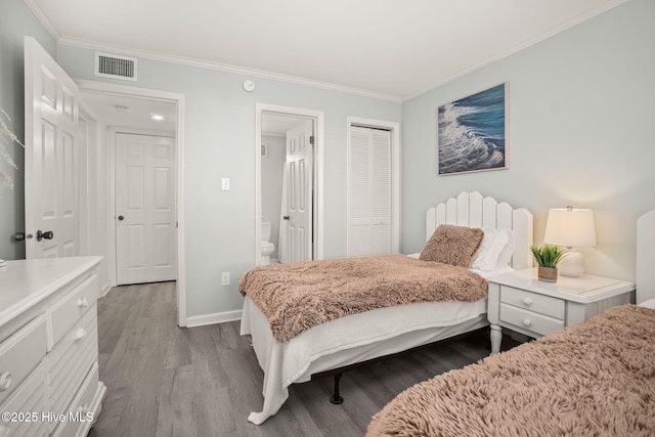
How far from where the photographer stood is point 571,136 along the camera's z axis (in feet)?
7.73

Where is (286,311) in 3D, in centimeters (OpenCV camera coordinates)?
(-22, 49, 170)

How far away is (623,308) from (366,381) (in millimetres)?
1430

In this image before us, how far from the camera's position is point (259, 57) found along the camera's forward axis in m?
2.92

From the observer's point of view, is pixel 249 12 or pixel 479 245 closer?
pixel 249 12

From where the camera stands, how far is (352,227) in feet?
12.5

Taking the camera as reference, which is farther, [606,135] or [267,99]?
[267,99]

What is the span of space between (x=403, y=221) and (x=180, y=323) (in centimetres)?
268

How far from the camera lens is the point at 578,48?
7.55ft

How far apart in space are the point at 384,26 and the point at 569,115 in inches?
59.1

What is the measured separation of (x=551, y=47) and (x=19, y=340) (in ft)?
11.2

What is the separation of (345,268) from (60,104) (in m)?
2.31

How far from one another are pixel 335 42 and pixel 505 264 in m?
2.26

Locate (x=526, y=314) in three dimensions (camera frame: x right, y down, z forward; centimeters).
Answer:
(126, 61, 206)

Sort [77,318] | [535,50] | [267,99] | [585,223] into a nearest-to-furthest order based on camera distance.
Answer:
[77,318], [585,223], [535,50], [267,99]

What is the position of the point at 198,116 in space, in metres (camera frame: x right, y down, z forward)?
(-1.20, -0.95, 3.01)

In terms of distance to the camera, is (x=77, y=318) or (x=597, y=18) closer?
(x=77, y=318)

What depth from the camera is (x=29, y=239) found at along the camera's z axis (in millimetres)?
1833

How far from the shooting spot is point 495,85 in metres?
2.87

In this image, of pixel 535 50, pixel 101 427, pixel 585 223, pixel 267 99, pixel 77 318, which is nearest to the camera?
pixel 77 318

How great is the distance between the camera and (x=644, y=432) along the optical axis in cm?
72

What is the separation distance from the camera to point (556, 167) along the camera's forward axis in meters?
2.46

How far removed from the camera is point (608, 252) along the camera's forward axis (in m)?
2.18
